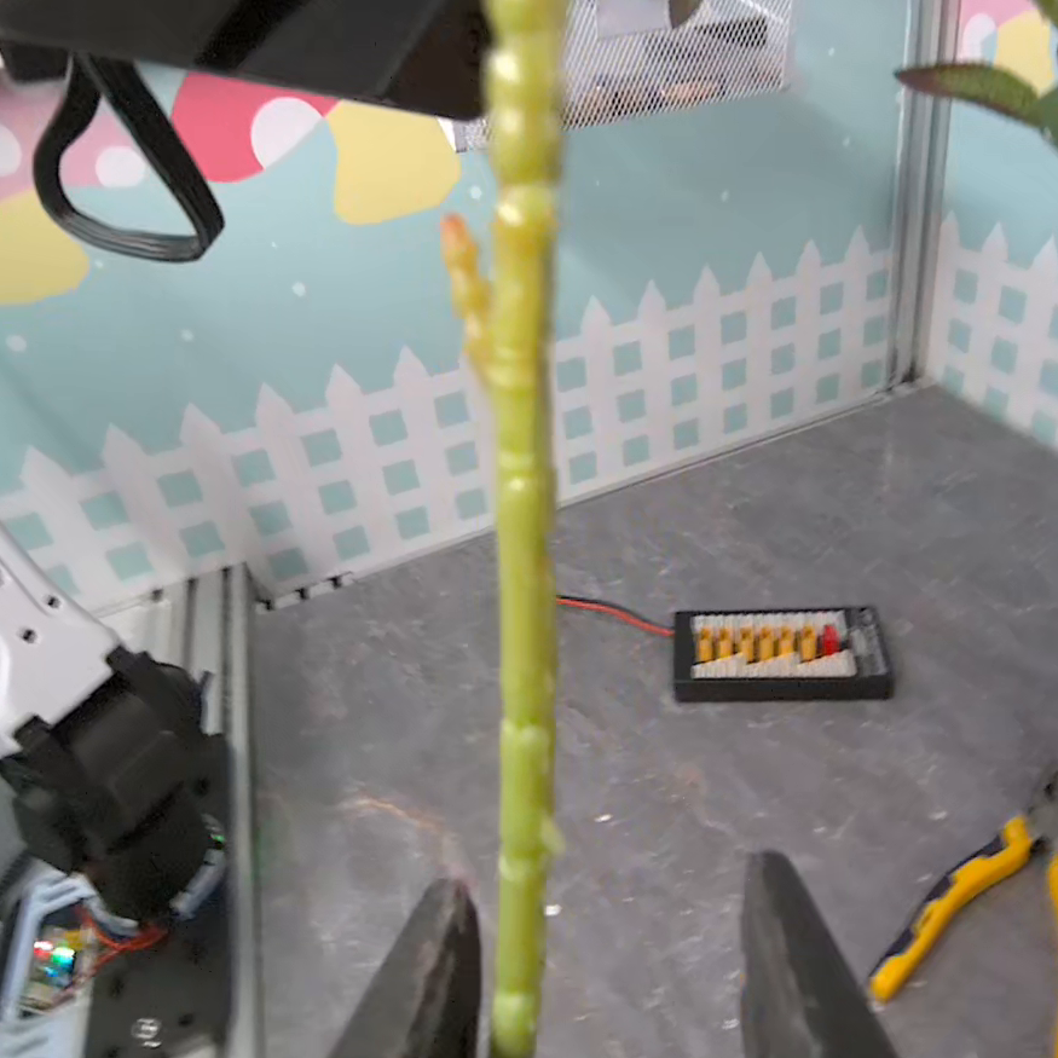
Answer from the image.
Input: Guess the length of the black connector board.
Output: 0.145 meters
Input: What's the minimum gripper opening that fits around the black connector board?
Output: 0.064 meters
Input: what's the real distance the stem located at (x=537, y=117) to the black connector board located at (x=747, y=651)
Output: 0.532 meters
